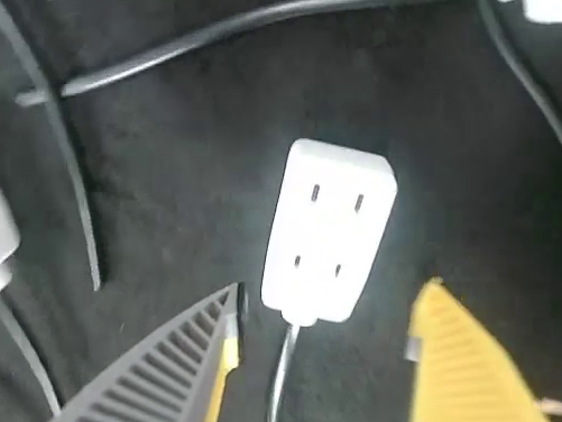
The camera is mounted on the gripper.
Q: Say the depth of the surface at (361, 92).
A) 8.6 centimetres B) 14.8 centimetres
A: B
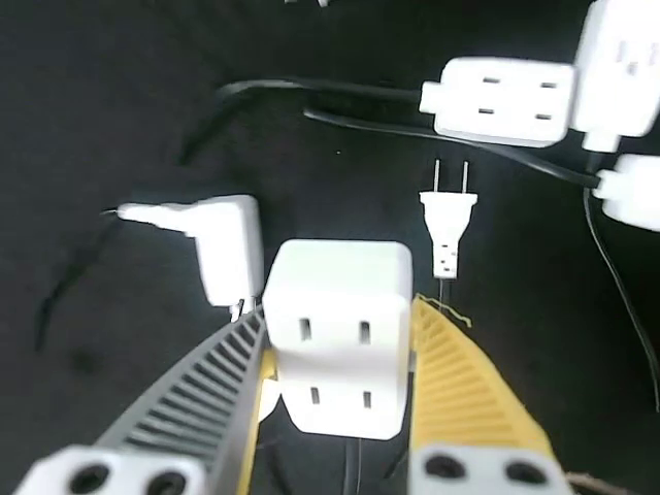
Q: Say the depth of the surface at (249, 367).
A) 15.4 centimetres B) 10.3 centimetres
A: B
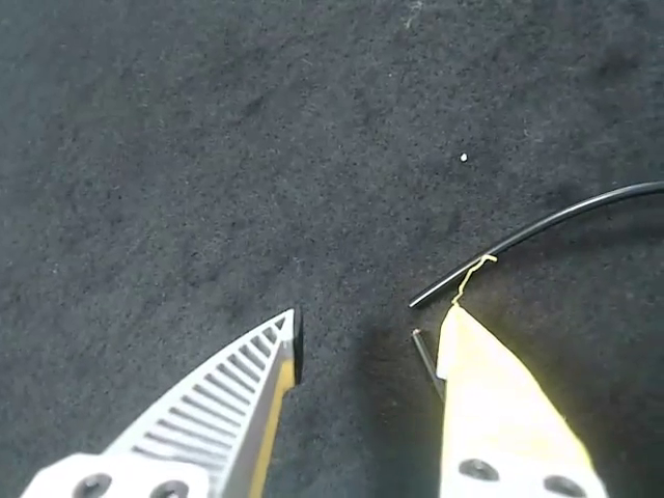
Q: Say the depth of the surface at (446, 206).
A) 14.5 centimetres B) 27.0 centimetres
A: A
